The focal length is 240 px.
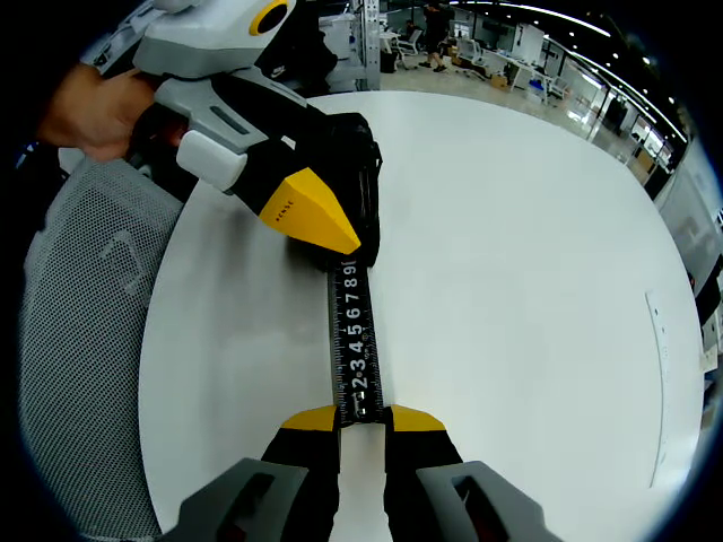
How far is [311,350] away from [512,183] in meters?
0.24

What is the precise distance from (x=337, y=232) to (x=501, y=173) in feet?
0.65

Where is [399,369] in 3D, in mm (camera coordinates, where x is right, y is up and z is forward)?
(20, -48, 132)

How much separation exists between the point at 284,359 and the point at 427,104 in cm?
40.6

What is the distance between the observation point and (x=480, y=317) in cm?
14.2

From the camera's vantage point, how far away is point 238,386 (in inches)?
5.16

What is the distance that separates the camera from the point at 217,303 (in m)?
0.16

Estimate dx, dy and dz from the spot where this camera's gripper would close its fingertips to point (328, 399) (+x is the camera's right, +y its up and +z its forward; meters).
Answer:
(-0.025, -0.003, 0.002)

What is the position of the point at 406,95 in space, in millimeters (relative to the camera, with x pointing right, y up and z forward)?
(74, 345, 323)

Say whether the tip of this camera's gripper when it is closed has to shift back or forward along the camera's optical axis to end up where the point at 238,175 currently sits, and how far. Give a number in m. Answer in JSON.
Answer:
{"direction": "back", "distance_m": 0.038}

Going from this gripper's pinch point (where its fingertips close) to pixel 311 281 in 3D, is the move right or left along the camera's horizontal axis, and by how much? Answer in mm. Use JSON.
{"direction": "left", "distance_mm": 40}

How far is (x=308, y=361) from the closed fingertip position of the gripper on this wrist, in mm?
43

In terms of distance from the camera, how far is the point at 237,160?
0.08 metres

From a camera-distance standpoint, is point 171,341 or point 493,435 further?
point 171,341

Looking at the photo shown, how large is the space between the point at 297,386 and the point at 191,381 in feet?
0.29

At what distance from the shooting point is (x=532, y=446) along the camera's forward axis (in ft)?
0.33

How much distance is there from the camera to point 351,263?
14.4 cm

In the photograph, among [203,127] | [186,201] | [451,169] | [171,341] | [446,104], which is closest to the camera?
[203,127]

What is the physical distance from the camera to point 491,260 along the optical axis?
0.16m

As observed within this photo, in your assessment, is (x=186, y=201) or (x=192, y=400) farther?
(x=186, y=201)

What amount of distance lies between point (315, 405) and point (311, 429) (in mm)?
51

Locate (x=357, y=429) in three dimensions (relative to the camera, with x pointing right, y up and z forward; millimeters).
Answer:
(-4, -81, 119)

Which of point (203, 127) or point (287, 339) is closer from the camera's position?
point (203, 127)

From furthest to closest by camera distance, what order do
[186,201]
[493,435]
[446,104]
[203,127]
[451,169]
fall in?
[446,104], [186,201], [451,169], [493,435], [203,127]

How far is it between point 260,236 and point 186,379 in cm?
12.9

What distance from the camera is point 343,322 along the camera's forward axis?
4.84 inches

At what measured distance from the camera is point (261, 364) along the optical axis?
0.14 m
